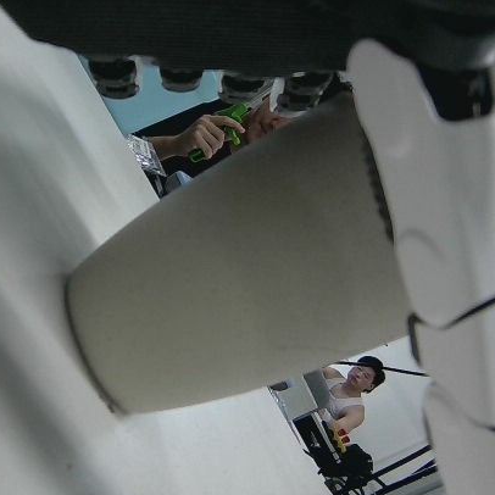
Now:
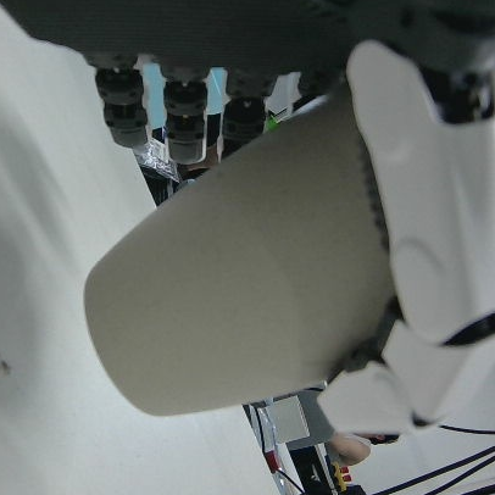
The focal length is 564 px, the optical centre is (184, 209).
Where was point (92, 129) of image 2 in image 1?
[100, 135]
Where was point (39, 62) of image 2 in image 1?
[44, 71]
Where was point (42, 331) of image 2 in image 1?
hidden
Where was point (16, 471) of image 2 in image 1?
out of view
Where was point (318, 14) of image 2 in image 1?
on the gripper
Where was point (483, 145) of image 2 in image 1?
on the gripper
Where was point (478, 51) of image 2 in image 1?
on the gripper
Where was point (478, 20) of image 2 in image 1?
on the gripper
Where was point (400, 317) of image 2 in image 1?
on the gripper
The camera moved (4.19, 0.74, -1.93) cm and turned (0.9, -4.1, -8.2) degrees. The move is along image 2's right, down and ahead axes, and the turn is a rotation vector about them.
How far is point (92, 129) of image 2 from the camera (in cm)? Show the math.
Match in image 1: (100, 135)
Lens distortion: small
With the camera's turn undone = (100, 135) rotated by (-0.9, 4.1, 8.2) degrees = (152, 136)
Disparity in x = 152 - 92 = 60 px
Pixels from centre = 152 - 184 = -32 px
Depth = (focal length · move right - pixels from centre · move ahead) / disparity = (564 · 4.19 - (-32) · (-1.93)) / 60 = (2363.16 - 61.76) / 60 = 2301.4 / 60 = 38.4 cm
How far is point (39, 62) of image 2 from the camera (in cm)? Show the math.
Match in image 1: (44, 71)
Lens distortion: small
With the camera's turn undone = (44, 71) rotated by (-0.9, 4.1, 8.2) degrees = (106, 67)
Disparity in x = 106 - 39 = 67 px
Pixels from centre = 106 - 184 = -78 px
Depth = (focal length · move right - pixels from centre · move ahead) / disparity = (564 · 4.19 - (-78) · (-1.93)) / 67 = (2363.16 - 150.54) / 67 = 2212.62 / 67 = 33.0 cm
